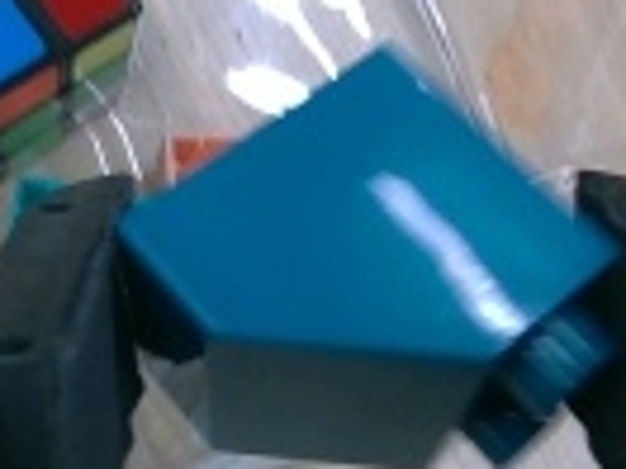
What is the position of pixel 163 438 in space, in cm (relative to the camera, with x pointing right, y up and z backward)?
(-3.4, -4.6, -23.6)

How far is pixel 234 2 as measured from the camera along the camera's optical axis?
0.27 metres

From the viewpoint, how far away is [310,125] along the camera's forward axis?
94mm

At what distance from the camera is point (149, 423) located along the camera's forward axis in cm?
23.6

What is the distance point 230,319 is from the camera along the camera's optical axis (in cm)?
8.4

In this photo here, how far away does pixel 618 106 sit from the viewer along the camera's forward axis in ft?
0.96

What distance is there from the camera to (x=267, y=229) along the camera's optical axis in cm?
8.8

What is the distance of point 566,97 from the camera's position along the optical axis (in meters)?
0.29

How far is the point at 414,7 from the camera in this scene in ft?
0.92

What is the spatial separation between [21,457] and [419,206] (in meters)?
0.04

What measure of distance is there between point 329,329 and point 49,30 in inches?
4.95

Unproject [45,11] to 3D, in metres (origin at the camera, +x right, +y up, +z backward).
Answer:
(-0.050, 0.042, -0.190)

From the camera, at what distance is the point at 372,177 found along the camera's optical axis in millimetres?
91

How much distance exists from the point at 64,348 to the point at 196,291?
17 mm

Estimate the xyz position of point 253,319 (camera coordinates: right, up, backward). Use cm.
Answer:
(-0.5, -0.7, -8.4)
